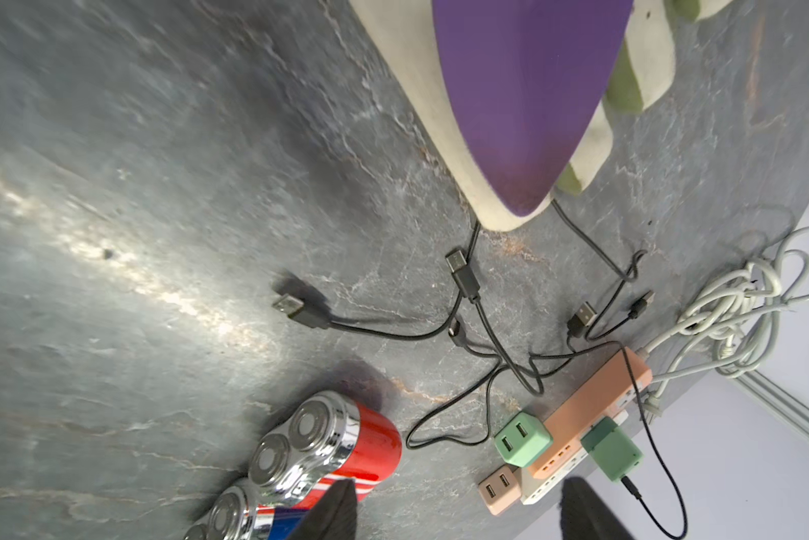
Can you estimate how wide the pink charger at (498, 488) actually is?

roughly 0.043 m

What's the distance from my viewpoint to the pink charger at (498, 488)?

Looks like 0.370 m.

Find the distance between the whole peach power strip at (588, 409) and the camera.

0.353 m from the camera.

